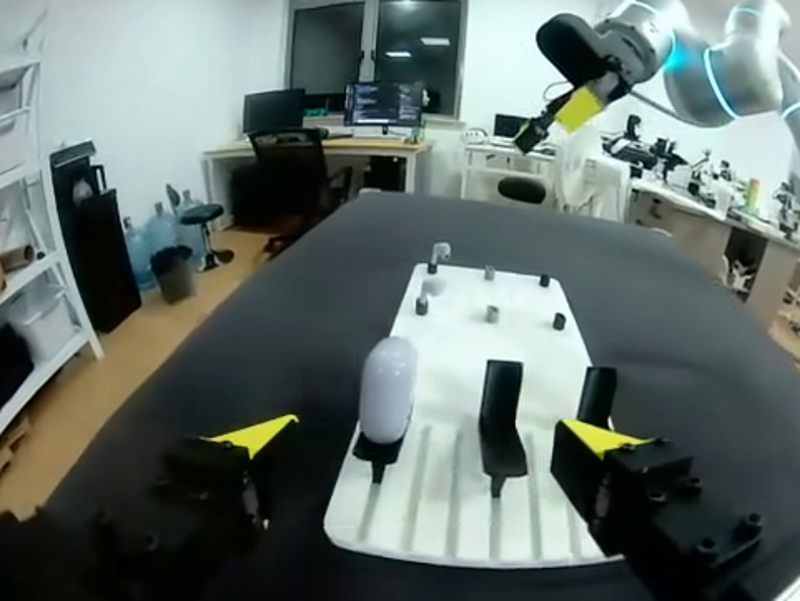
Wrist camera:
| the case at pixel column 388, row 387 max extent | 0.05 m |
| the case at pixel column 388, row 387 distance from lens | 0.15 m |
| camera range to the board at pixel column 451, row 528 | 0.13 m |
